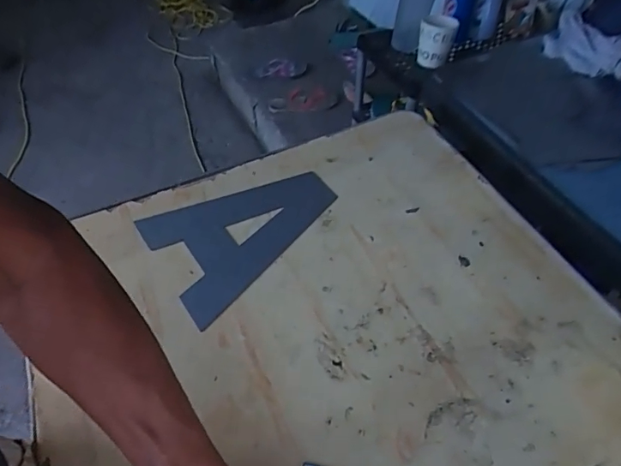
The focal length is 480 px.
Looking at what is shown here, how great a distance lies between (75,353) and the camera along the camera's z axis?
12.28 inches

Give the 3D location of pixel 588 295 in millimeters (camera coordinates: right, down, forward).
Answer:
(317, 71, 549)

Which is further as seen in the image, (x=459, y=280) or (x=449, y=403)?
(x=459, y=280)

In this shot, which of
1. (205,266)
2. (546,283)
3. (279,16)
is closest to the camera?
(546,283)

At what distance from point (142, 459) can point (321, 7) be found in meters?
2.053

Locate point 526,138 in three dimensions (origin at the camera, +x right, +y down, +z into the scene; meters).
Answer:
(0.331, -0.145, 0.741)

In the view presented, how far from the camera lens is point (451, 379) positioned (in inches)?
19.73

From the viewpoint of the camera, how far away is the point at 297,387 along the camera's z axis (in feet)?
1.674

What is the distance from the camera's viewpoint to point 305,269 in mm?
606

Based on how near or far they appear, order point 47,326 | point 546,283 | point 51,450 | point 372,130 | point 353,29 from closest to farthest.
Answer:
1. point 47,326
2. point 51,450
3. point 546,283
4. point 372,130
5. point 353,29

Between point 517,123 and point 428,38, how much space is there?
31.3 cm

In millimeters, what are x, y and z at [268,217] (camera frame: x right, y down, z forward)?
(-59, -22, 668)

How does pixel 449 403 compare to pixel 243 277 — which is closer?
pixel 449 403

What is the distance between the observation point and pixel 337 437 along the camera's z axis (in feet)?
1.557

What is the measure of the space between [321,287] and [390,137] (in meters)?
0.290

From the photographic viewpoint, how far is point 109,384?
320 mm

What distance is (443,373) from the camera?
1.664ft

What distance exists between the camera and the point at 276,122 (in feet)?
5.646

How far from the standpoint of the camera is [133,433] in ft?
1.079

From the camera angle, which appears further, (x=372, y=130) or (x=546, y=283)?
(x=372, y=130)

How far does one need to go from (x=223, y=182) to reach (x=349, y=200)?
0.188 meters

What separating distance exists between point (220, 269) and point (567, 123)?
57.7 cm

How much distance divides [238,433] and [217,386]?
5.9cm
